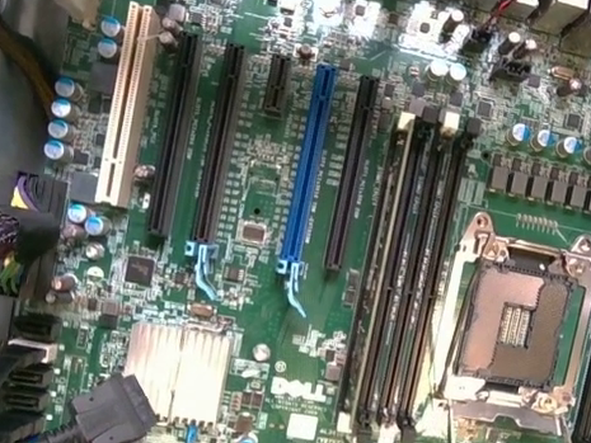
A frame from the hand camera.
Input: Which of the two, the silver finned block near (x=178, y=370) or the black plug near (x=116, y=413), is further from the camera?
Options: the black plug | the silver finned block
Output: the silver finned block
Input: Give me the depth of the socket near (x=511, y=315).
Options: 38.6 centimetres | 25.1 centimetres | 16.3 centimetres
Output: 25.1 centimetres
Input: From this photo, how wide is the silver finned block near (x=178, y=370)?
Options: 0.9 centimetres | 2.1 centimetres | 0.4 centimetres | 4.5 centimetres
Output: 4.5 centimetres
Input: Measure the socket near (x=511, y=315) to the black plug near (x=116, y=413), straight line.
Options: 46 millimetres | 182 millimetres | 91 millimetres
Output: 182 millimetres
